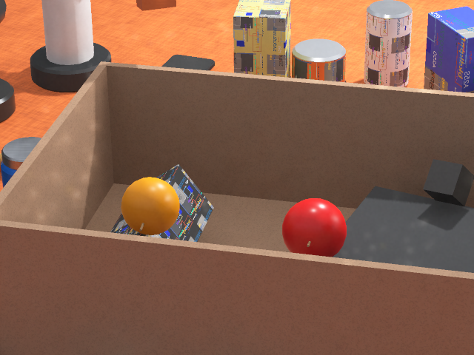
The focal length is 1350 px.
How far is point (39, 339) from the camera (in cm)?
139.0
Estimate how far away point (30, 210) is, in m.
1.455
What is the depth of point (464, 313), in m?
1.259
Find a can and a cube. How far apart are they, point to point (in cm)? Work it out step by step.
Can: pixel (387, 44), depth ≈ 194.4 cm
Cube: pixel (449, 183), depth ≈ 152.7 cm
Gap in the image plane ≈ 20.0 cm
Depth gap = 194.4 - 152.7 = 41.7 cm
Straight-line distance = √(gap in the image plane² + depth gap²) = √(20.0² + 41.7²) = 46.2 cm
